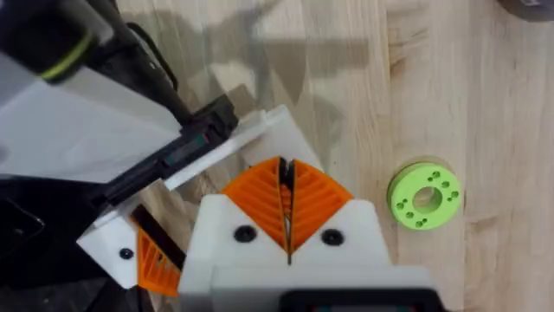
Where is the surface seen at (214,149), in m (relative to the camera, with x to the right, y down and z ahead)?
(-0.040, -0.001, 0.188)

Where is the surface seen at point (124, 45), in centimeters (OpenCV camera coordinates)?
(-9.0, -6.1, 18.2)

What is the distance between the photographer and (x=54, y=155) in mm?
138

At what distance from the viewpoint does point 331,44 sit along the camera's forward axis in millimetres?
355

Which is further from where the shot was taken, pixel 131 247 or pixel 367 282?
pixel 131 247

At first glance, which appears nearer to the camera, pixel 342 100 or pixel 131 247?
pixel 131 247

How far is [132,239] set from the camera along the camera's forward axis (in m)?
0.23

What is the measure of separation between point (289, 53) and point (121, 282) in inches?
10.77

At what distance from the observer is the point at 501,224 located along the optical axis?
1.410ft

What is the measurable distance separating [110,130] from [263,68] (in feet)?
0.79

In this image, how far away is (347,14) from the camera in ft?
1.14

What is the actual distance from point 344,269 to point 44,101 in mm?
119

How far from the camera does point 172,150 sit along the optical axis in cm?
18.5

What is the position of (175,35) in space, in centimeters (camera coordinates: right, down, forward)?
(-11.7, -12.7, 34.9)

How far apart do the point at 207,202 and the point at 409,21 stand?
319 millimetres

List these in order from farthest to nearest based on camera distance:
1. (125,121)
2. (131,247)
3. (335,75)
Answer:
(335,75) → (131,247) → (125,121)

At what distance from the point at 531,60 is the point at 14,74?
46.6cm

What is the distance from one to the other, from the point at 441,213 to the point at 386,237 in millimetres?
77

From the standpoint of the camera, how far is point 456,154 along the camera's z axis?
39.8cm

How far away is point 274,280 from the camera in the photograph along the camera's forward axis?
9.8 cm

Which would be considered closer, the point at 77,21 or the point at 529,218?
the point at 77,21

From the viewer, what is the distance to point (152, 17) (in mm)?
343

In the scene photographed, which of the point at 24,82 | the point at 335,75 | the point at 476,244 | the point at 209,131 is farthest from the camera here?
the point at 476,244
